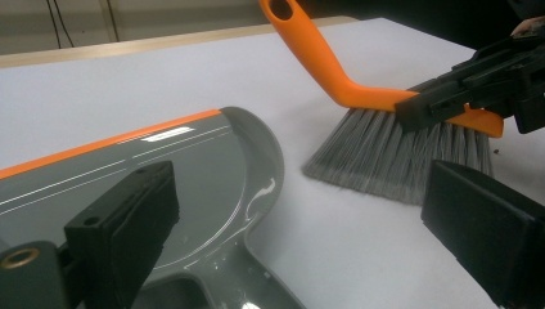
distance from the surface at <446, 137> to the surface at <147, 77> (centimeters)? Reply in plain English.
The vector from the surface at <446, 137> to the surface at <147, 77> has a length of 29.2 centimeters.
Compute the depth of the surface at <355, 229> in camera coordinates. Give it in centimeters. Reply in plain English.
From the lens, the surface at <355, 229> is about 18.2 centimeters away.
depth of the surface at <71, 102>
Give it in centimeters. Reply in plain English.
The estimated depth of the surface at <71, 102> from the camera is 25.4 centimeters.
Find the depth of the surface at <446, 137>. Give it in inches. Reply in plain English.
The surface at <446, 137> has a depth from the camera of 7.8 inches.
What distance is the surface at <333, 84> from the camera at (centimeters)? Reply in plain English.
The surface at <333, 84> is at a depth of 20.3 centimeters.
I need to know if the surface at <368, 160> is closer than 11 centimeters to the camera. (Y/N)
N
